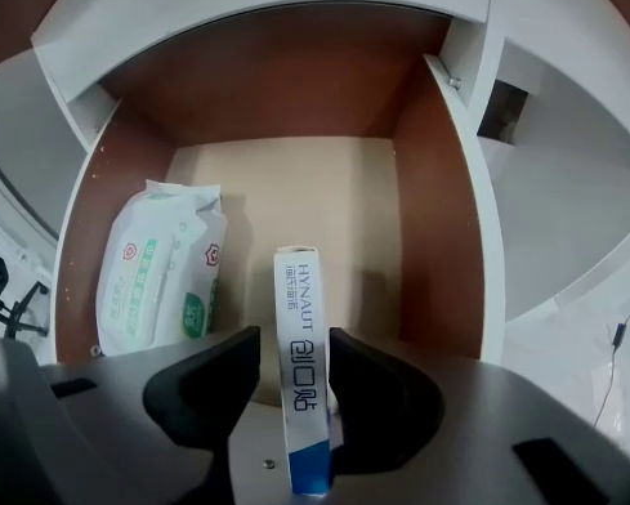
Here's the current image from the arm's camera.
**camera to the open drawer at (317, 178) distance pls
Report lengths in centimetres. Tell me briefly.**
Around 19.1 cm.

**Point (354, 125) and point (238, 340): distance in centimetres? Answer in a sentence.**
I get 21.0 cm.

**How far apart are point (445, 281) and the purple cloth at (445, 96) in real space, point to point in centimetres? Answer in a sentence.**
I can't spot any purple cloth.

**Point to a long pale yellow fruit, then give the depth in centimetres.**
This photo doesn't show any long pale yellow fruit.

